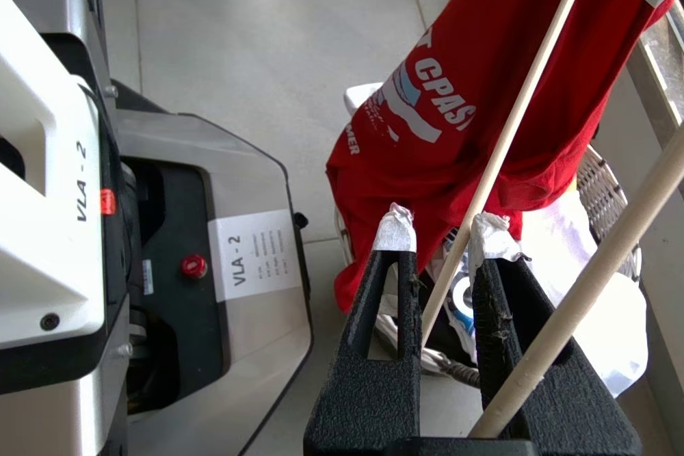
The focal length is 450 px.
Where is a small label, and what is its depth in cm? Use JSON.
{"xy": [255, 260], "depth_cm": 53.7}
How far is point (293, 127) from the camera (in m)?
0.895
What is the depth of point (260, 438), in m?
0.692
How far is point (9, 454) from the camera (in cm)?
25.3
